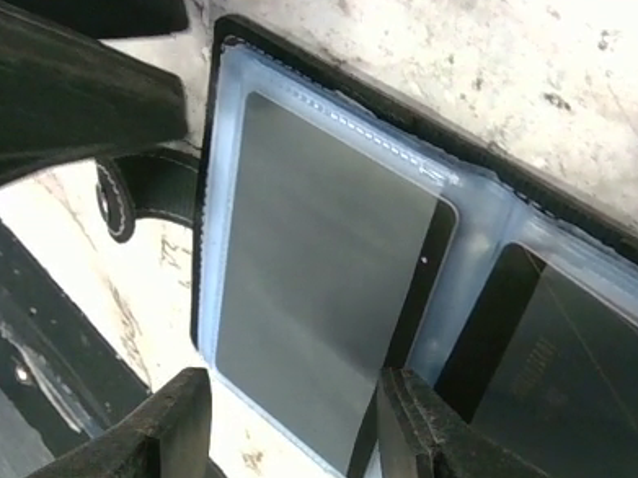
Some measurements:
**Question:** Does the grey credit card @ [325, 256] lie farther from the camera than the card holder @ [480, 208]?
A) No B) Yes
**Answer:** B

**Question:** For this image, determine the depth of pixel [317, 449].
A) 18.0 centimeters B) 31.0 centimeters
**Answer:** A

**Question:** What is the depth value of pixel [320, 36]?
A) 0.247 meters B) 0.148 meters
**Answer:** B

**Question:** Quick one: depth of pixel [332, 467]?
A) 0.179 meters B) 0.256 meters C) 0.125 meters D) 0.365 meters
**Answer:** A

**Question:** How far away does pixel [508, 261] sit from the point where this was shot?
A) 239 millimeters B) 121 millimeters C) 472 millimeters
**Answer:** B

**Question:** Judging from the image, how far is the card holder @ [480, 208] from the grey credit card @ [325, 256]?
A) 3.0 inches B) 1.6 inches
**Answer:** B

